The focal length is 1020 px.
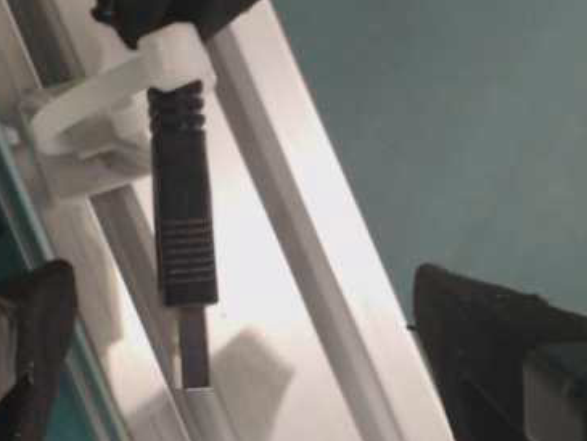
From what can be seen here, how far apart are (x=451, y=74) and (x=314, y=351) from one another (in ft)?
0.271

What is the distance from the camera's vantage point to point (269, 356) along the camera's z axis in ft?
0.587

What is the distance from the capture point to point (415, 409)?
0.607ft

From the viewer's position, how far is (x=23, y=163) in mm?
169

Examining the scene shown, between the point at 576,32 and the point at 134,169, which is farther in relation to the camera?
the point at 576,32

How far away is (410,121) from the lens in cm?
22.8

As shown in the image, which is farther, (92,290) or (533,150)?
(533,150)

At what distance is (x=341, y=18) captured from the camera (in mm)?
225

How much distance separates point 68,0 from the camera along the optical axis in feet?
0.574

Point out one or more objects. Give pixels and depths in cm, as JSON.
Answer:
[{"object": "plug", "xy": [187, 219], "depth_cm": 15.6}]

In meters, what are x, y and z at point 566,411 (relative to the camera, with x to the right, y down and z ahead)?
(0.027, 0.019, 0.103)

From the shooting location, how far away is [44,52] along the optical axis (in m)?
0.173

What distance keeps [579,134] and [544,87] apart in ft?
0.046

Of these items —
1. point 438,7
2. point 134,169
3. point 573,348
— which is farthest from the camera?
point 438,7

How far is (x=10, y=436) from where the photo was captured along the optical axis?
136mm

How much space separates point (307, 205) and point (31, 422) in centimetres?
6.5

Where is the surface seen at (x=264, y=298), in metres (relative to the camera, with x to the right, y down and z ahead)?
(-0.005, 0.014, 0.181)

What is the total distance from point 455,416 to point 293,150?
0.059 m
